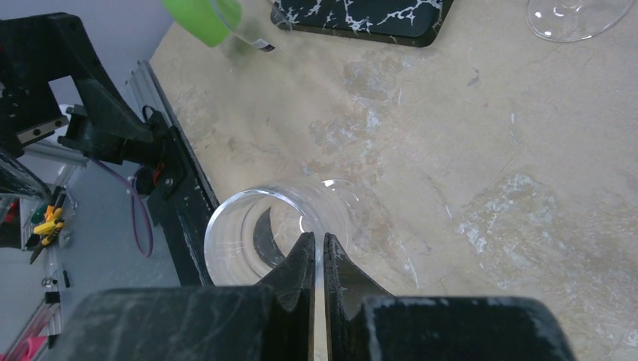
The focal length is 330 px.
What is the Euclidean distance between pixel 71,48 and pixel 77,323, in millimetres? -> ~339 millimetres.
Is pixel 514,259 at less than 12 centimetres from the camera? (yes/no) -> No.
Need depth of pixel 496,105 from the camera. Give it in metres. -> ~0.295 metres.
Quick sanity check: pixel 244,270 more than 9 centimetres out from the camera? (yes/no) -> Yes.
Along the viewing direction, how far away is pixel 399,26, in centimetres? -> ~34.9 centimetres.
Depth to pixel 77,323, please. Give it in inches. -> ~1.2 inches.
